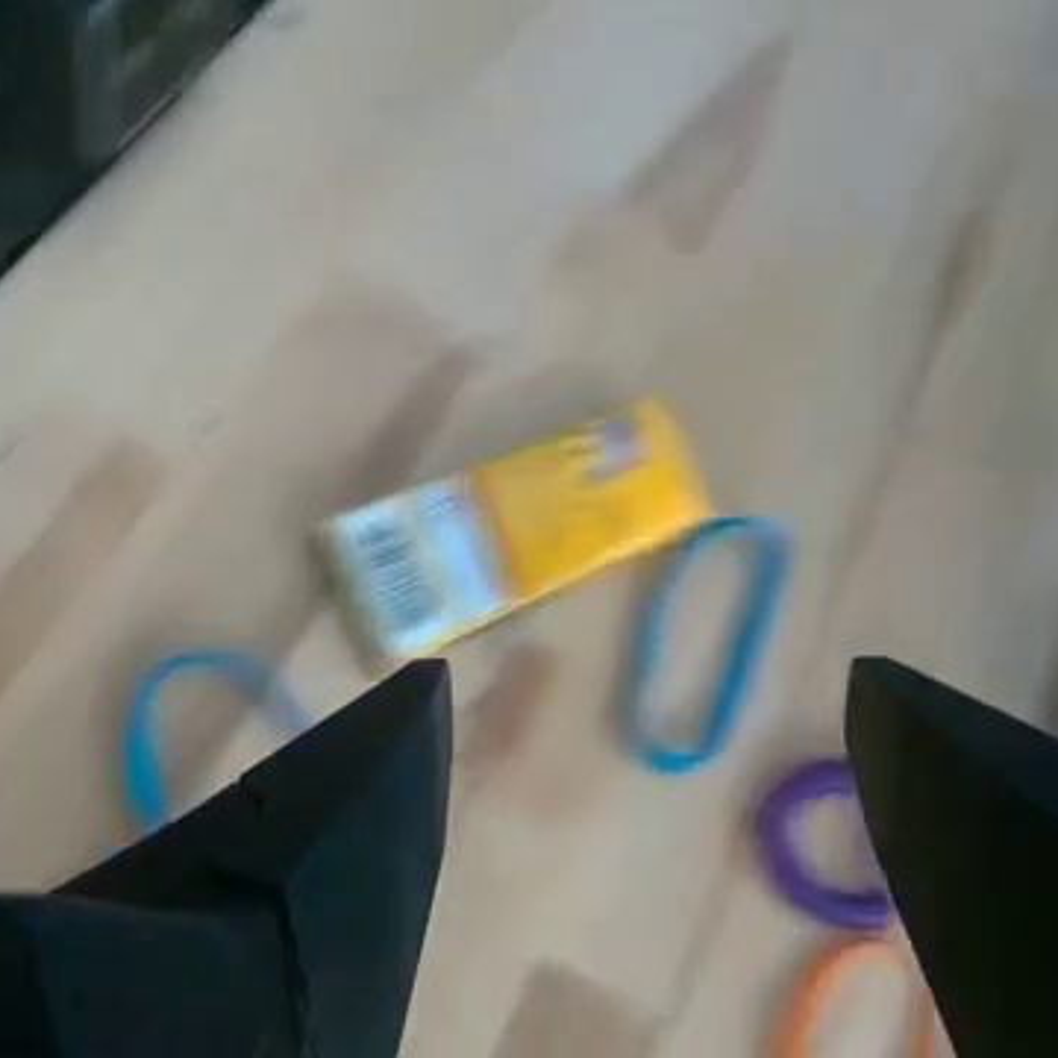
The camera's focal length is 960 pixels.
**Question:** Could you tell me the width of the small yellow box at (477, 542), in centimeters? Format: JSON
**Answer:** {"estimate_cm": 3.4}

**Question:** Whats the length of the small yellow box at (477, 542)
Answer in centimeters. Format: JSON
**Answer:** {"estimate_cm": 9.8}

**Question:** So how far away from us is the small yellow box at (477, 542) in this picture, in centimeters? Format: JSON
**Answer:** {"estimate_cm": 22.2}

